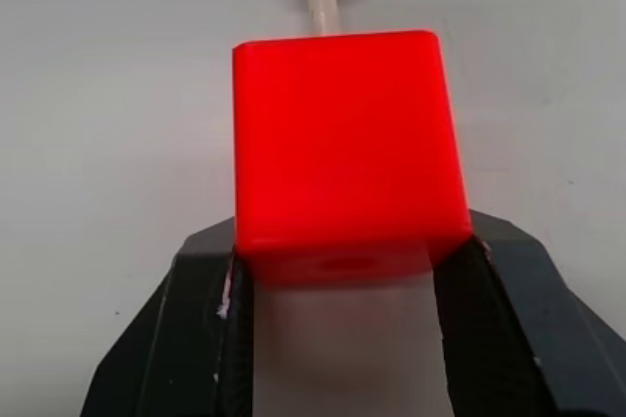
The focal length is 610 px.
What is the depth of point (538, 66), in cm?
11.0
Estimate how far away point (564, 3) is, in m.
0.114
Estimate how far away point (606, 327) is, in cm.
6.4
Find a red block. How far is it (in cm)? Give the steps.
Pixel: (346, 151)
Edges: (236, 167), (456, 150)
Apparent span = √((456 - 236)² + (167 - 150)²) = 221 px
Real span ≈ 2.8 cm
Distance from the camera = focal length · real span / apparent span = 610 · 2.8 / 221 = 7.7 cm
